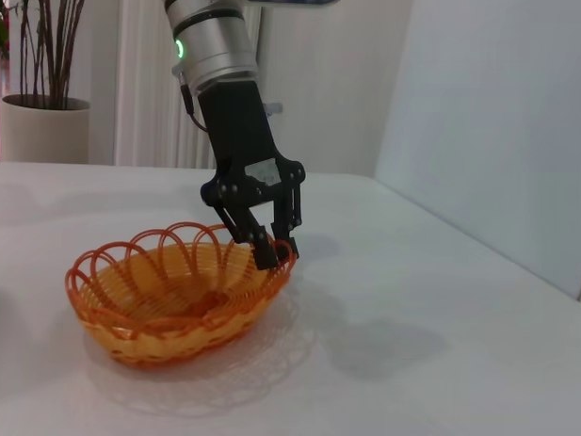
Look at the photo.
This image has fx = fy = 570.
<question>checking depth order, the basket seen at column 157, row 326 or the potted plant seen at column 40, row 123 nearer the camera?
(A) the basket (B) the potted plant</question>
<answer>(A) the basket</answer>
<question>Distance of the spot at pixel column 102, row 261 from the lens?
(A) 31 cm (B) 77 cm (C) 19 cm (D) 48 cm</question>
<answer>(D) 48 cm</answer>
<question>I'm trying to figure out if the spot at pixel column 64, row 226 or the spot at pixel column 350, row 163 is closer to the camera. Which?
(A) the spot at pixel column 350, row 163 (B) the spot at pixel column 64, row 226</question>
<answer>(B) the spot at pixel column 64, row 226</answer>
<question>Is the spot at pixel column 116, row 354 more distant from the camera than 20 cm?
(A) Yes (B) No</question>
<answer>(A) Yes</answer>
